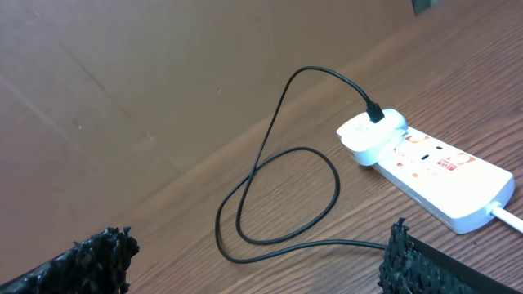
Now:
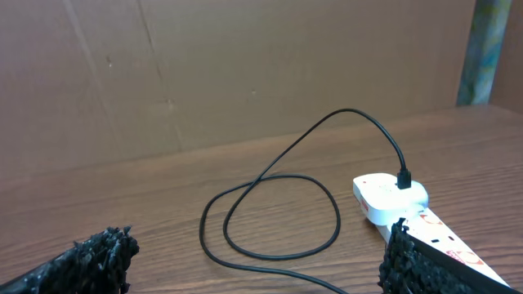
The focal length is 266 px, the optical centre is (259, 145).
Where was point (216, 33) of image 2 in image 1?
[158, 52]
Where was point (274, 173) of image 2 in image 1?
[267, 157]
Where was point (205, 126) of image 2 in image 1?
[191, 142]
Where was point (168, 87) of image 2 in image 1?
[140, 122]
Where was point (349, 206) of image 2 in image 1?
[342, 157]
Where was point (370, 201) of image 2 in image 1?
[352, 147]
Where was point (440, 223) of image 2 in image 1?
[426, 137]
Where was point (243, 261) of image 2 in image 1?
[263, 251]
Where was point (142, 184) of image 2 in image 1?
[156, 219]
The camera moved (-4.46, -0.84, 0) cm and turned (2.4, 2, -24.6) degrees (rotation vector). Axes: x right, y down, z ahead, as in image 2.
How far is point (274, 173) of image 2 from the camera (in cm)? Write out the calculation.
Same point in image 1: (267, 157)
Lens distortion: small
Corrected for the turn = (267, 157) rotated by (-2.4, -2, 24.6) degrees = (250, 168)
Shift in x = 250 - 274 = -24 px
Pixels from centre = 250 - 259 = -9 px
Depth = (focal length * move right - pixels from centre * move ahead) / shift = (266 * (-4.46) - (-9) * 0) / (-24) = (-1186.36 - 0) / (-24) = -1186.36 / (-24) = 49.4 cm
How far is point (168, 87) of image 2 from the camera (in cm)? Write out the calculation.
Same point in image 1: (140, 122)
Lens distortion: small
Corrected for the turn = (140, 122) rotated by (-2.4, -2, 24.6) degrees = (148, 83)
Shift in x = 148 - 168 = -20 px
Pixels from centre = 148 - 259 = -111 px
Depth = (focal length * move right - pixels from centre * move ahead) / shift = (266 * (-4.46) - (-111) * 0) / (-20) = (-1186.36 - 0) / (-20) = -1186.36 / (-20) = 59.3 cm
